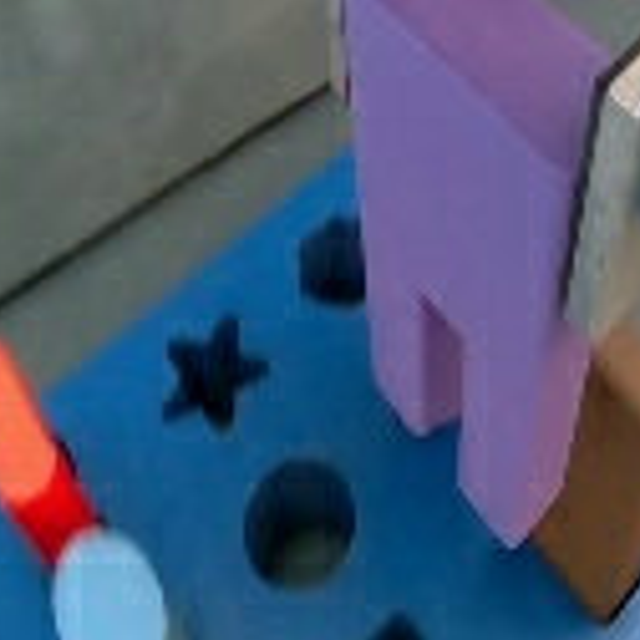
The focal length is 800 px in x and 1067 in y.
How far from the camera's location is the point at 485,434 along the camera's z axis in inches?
7.25

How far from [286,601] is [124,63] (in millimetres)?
255

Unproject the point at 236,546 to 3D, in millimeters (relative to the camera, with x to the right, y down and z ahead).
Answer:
(-31, 64, 309)

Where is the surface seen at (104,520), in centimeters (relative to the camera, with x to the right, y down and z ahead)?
(-8.1, 5.8, 31.8)

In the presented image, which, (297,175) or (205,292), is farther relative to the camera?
(297,175)

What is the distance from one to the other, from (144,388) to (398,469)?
11.1 centimetres

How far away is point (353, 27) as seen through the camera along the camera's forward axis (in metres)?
0.152

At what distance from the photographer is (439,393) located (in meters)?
0.213

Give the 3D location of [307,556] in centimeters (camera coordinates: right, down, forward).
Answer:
(-0.5, 7.8, 35.5)

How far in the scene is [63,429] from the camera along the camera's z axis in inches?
13.49

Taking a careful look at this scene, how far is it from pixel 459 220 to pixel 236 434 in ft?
0.644

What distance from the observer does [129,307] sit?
0.432m

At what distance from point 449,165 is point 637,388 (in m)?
0.093

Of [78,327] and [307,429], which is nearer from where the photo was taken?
[307,429]

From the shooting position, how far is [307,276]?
15.22 inches

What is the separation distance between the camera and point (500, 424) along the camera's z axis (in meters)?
0.175

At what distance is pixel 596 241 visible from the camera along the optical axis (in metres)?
0.122

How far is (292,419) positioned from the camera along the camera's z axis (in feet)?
1.087

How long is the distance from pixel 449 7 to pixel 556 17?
0.062ft

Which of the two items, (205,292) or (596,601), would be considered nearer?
(596,601)

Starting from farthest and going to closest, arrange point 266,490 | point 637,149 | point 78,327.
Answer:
point 78,327 → point 266,490 → point 637,149

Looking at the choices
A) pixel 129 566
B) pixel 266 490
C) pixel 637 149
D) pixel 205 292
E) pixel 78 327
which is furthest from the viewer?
pixel 78 327

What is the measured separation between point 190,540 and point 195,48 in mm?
232
